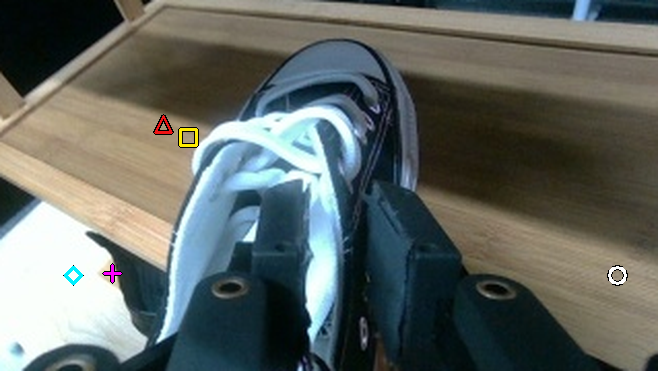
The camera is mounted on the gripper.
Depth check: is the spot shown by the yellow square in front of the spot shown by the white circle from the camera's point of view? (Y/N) N
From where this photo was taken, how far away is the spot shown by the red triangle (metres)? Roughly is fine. 0.28 m
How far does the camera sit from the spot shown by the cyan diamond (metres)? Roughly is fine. 0.46 m
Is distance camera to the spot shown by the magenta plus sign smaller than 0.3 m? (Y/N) N
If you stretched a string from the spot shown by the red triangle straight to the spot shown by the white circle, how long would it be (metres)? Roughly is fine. 0.25 m
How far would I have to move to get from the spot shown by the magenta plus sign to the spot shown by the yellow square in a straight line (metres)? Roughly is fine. 0.25 m
